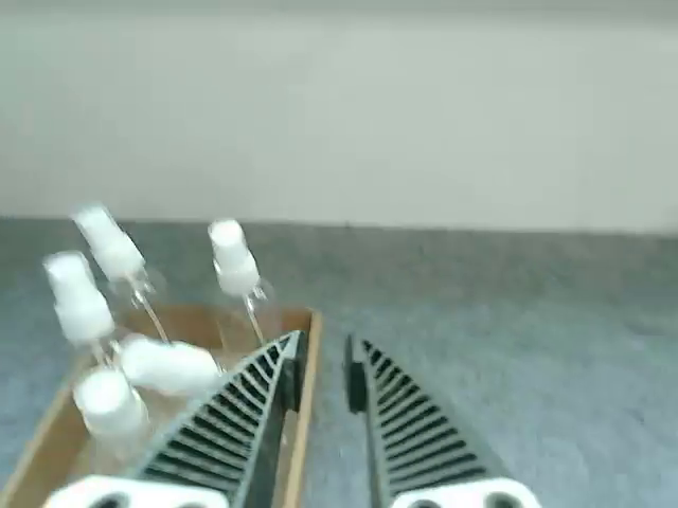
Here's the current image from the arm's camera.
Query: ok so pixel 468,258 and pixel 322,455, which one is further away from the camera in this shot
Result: pixel 468,258
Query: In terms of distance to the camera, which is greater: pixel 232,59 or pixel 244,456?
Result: pixel 232,59
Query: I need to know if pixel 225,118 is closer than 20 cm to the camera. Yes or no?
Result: no
